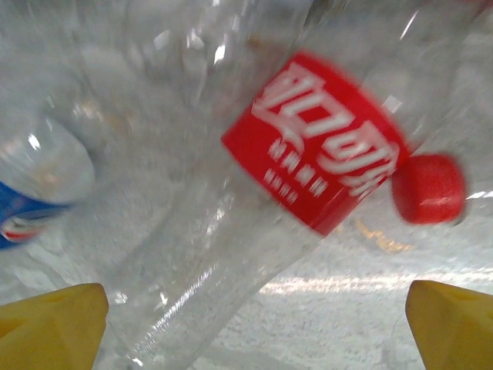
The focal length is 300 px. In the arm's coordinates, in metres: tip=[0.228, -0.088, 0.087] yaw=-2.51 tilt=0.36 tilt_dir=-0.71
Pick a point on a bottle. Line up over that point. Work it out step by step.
Bottle: at (259, 204)
Where the gripper would land: (266, 235)
Offset right in the image ≈ -0.004 m
Offset up in the image ≈ 0.017 m
Image right, in the arm's axes = (cos(yaw), sin(yaw)) = (cos(-2.51), sin(-2.51)) = (-0.807, -0.590)
Image up, in the arm's axes = (-sin(yaw), cos(yaw)) = (0.590, -0.807)
Move = offset right × image right + offset up × image up = -0.004 × (-0.807, -0.590) + 0.017 × (0.590, -0.807) = (0.013, -0.011) m
Target = tip + move = (0.228, -0.088) + (0.013, -0.011) = (0.241, -0.099) m
Distance to move = √(0.013² + (-0.011)²) = 0.017 m
Lined up already (within 0.02 m)? 0.017 < 0.02, so yes
